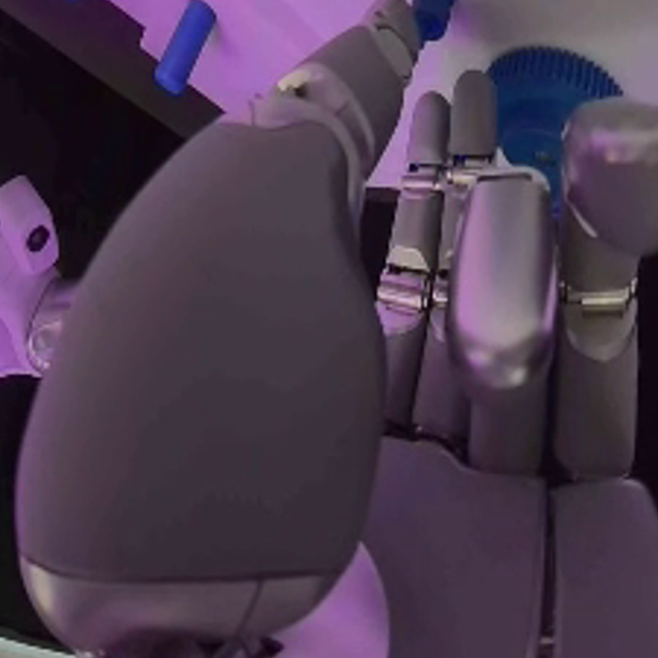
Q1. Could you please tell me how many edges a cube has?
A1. A cube has twelve edges.

Q2. Compute the depth of the spot at x=638, y=36 in camera coordinates. [metres] Return JSON.
A2. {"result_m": 0.079}

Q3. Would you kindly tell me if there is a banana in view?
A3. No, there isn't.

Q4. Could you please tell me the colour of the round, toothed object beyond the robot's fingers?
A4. The round, toothed object is blue.

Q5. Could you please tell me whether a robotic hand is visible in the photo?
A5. Yes, it is.

